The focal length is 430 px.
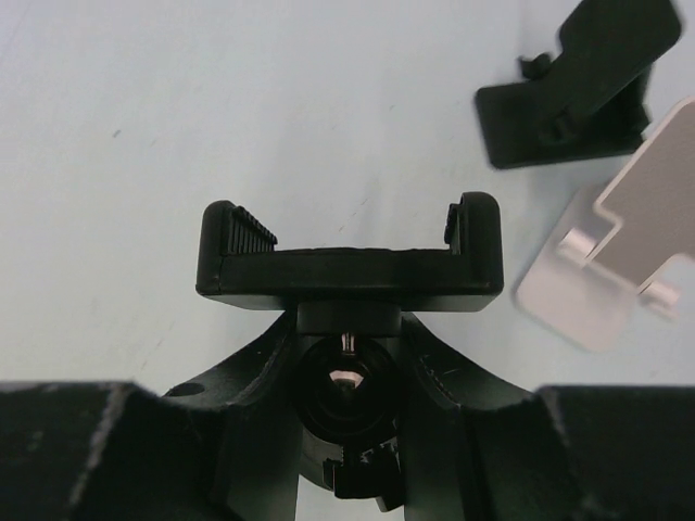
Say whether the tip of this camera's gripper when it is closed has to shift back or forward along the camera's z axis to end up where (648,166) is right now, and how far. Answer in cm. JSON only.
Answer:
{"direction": "forward", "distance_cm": 5.6}

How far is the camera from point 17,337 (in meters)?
0.290

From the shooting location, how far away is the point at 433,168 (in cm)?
31.6

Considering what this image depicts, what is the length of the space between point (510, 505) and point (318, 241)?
26.4 centimetres

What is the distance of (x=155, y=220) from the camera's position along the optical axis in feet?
1.026

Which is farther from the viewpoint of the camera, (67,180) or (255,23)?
(255,23)

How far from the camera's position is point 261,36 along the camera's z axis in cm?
36.1

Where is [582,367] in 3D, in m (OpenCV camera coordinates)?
(0.146, 0.066, 0.268)

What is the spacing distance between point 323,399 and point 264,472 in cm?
3.2

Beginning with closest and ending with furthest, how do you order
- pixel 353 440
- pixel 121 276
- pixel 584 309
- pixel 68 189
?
pixel 353 440, pixel 584 309, pixel 121 276, pixel 68 189

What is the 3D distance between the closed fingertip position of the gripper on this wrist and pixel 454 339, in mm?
148

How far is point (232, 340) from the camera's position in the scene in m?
0.284

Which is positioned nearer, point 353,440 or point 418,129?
point 353,440

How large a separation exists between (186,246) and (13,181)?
0.512 ft

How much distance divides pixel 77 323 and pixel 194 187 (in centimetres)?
12.6

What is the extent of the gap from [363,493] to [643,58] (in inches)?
9.85

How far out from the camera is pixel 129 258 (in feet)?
0.999

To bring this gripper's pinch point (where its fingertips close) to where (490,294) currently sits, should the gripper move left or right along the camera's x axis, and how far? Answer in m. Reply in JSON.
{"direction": "right", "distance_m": 0.033}

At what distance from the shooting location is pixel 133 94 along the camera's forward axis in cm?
34.8

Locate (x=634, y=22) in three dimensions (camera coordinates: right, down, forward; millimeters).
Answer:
(150, -128, 224)

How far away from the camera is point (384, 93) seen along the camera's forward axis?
1.108 feet

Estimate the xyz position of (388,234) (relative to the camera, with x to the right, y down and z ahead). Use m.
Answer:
(0.025, -0.020, 0.301)

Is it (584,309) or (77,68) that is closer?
(584,309)

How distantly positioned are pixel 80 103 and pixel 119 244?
0.451 ft

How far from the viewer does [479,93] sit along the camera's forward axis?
0.327m

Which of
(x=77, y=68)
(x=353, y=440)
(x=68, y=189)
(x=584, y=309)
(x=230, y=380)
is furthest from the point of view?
(x=77, y=68)

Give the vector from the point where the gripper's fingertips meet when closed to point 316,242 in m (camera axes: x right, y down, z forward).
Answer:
(-0.024, -0.032, 0.153)
